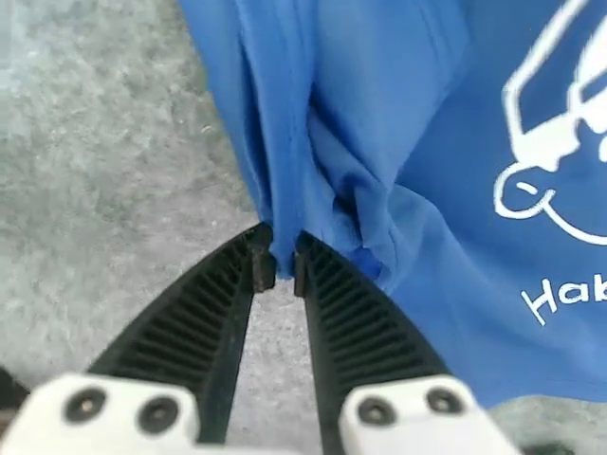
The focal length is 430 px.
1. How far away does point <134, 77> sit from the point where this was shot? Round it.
Close to 19 cm.
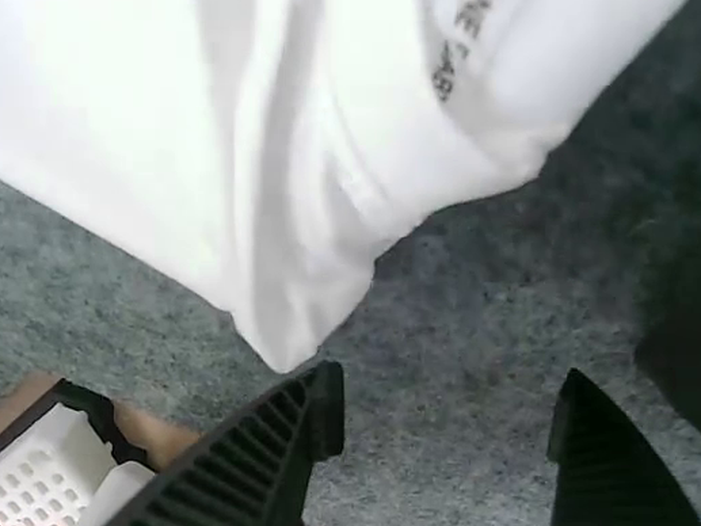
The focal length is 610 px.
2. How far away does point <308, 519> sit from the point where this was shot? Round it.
Close to 20 cm.
